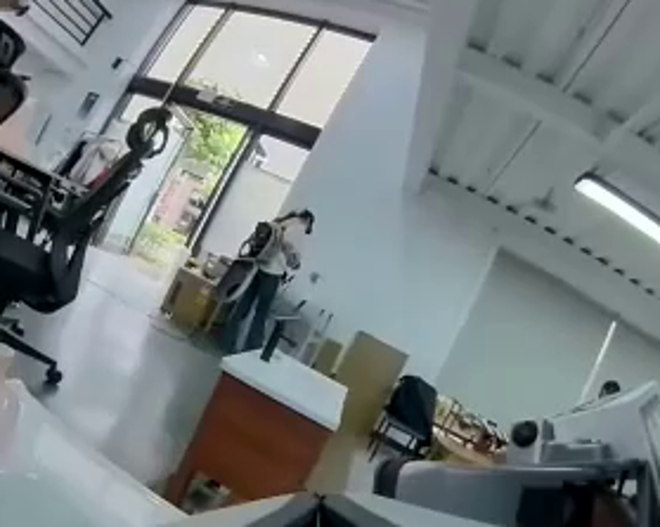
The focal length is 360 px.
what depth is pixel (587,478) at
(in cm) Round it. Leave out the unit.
13
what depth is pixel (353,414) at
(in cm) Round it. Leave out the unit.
352
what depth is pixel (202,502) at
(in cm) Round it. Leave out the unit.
136
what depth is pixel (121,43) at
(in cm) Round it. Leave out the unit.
516
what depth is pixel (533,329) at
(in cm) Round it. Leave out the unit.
369
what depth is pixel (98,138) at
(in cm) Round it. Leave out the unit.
458
